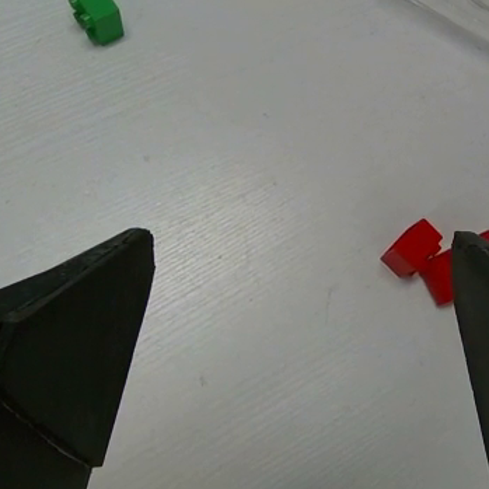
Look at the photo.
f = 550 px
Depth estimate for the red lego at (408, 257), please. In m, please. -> Somewhere near 0.363 m.
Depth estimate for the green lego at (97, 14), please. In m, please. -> Somewhere near 0.373 m.
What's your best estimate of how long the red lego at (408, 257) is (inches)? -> Probably 1.6 in.
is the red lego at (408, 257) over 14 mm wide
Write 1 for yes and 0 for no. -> 1
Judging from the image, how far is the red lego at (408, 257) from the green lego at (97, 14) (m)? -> 0.266 m
